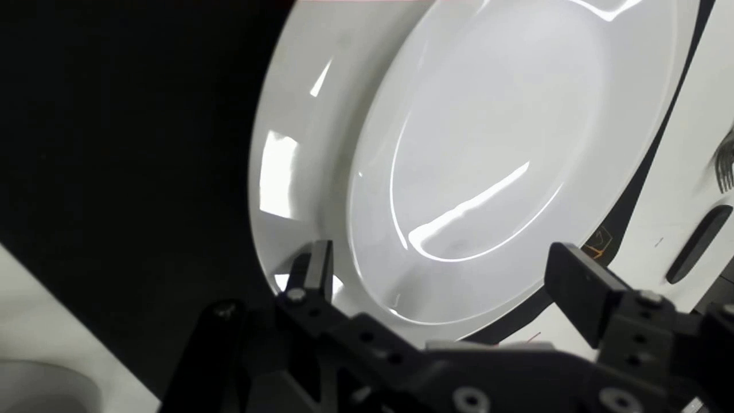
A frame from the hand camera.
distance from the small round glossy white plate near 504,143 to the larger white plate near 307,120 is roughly 11.4 centimetres
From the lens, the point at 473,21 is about 15.6 centimetres away.
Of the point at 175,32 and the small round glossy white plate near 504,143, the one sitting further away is the small round glossy white plate near 504,143.
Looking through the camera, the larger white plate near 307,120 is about 13.8 centimetres away.
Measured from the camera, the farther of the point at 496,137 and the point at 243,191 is the point at 496,137.
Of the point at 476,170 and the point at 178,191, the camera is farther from the point at 476,170.
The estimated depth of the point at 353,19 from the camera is 12.7 centimetres.
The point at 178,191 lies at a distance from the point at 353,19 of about 8.5 centimetres.
